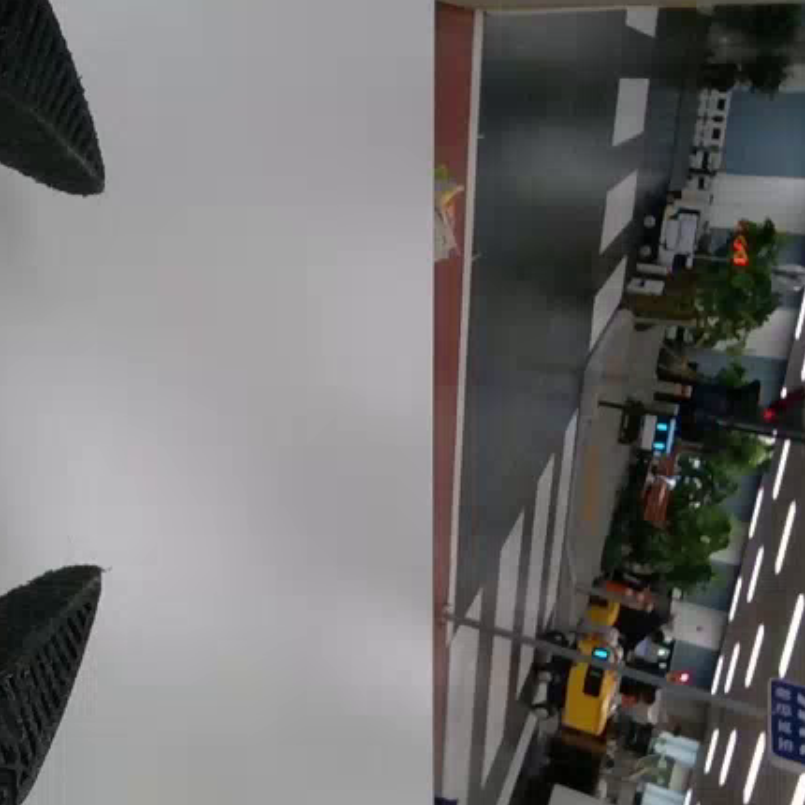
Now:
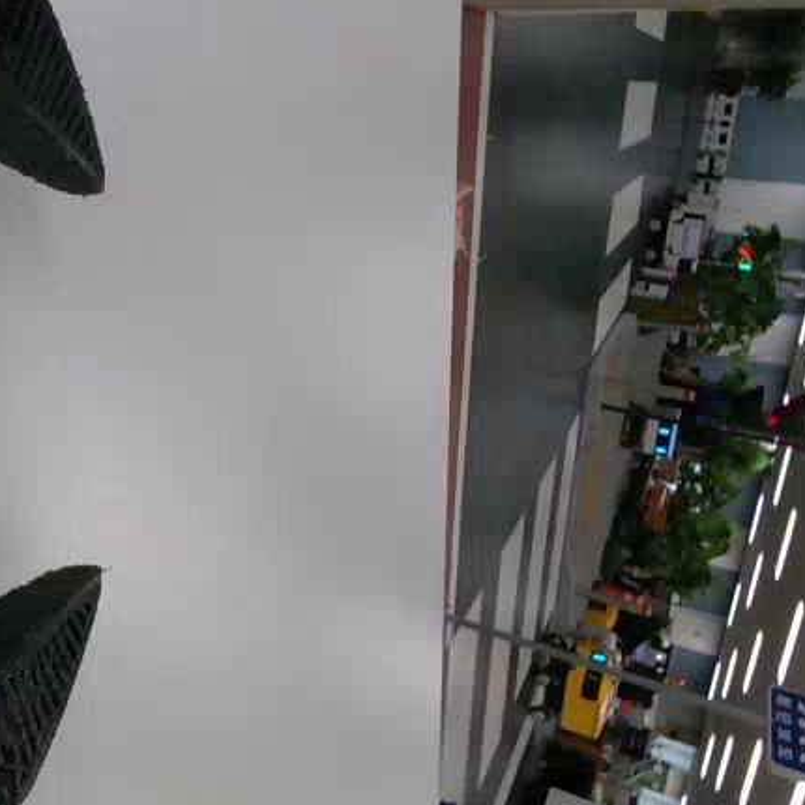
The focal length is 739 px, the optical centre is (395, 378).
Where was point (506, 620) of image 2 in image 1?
[506, 618]
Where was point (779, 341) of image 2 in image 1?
[776, 335]
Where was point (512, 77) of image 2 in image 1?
[502, 77]
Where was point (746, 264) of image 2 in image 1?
[740, 259]
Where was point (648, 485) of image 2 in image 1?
[647, 481]
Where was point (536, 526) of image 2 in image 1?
[535, 525]
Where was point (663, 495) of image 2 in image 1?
[662, 490]
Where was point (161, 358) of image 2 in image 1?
[136, 358]
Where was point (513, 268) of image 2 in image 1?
[508, 266]
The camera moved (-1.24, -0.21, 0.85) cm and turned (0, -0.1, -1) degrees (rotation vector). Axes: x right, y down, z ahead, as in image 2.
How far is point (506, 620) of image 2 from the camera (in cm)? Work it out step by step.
Same point in image 1: (506, 618)
Lens distortion: small
With the camera's turn undone = (506, 618) rotated by (0, 0.1, 1) degrees = (503, 620)
Parallax in x = 503 - 506 = -3 px, too small to triangulate
Depth by eye ≈ 555.7 cm
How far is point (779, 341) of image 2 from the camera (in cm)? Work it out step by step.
Same point in image 1: (776, 335)
Lens distortion: small
With the camera's turn undone = (776, 335) rotated by (0, 0.1, 1) degrees = (778, 342)
Parallax in x = 778 - 779 = -1 px, too small to triangulate
Depth by eye ≈ 1008.8 cm
